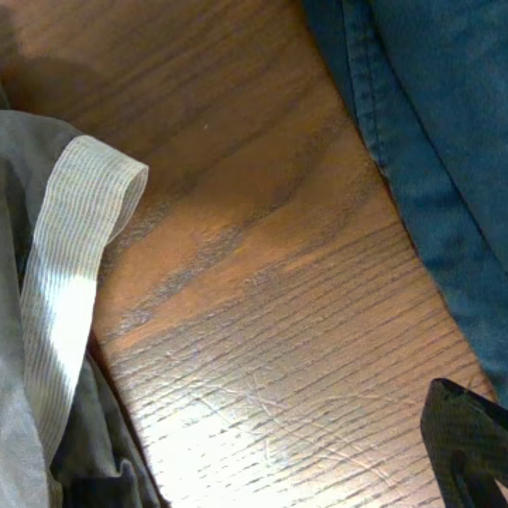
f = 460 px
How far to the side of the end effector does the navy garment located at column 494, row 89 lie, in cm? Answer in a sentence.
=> I need to move sideways to line up with the navy garment located at column 494, row 89, and the move is 10.1 centimeters to the right.
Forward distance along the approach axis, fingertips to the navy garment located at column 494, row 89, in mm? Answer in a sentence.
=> The navy garment located at column 494, row 89 lies ahead of the gripper tips, along the gripper axis, by 91 millimeters.
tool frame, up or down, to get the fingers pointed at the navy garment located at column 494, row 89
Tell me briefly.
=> You'd move up.
